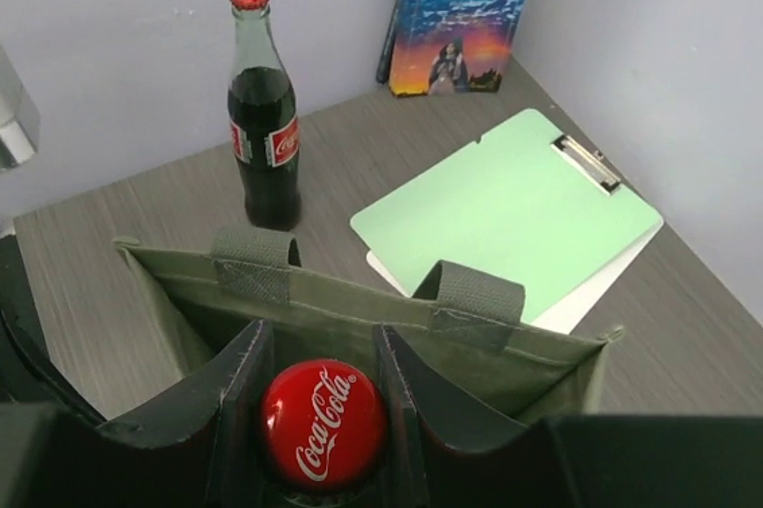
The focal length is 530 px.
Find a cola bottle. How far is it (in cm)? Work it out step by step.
Position in the image: (260, 100)
Endpoints: (228, 108), (294, 102)
Size in the image = sqrt((294 - 228)^2 + (108 - 102)^2) = 66 px
Actual size ≈ 5.6 cm
Distance from the camera = focal length * actual size / size in the image = 530 * 5.6 / 66 = 45.0 cm
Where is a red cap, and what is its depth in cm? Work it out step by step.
Position in the image: (324, 410)
Endpoints: (324, 360), (324, 492)
Size in the image = 492 - 360 = 132 px
Actual size ≈ 2.5 cm
Distance from the camera = focal length * actual size / size in the image = 530 * 2.5 / 132 = 10.0 cm
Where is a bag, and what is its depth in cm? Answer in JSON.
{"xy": [534, 373], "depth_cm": 27.3}
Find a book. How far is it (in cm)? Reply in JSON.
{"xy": [461, 0], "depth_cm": 61.6}
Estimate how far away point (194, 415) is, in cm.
8.1
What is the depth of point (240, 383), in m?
0.099
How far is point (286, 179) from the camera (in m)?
0.525
